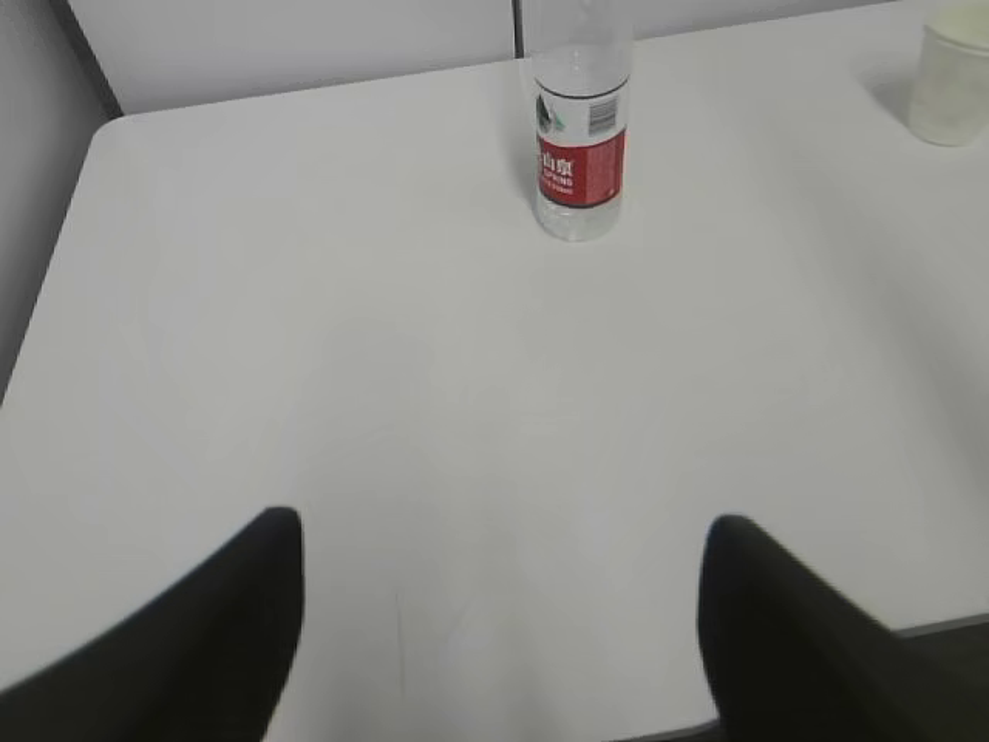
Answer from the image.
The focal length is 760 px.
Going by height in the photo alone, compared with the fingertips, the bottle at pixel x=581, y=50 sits higher.
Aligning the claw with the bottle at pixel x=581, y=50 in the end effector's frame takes 4.6 cm right and 7.6 cm up.
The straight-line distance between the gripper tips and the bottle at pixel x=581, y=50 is 39.2 cm.
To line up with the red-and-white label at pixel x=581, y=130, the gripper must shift right.
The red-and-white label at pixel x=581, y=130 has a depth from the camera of 48.2 cm.
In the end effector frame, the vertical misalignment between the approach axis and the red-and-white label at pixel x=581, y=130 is 3.0 cm up.
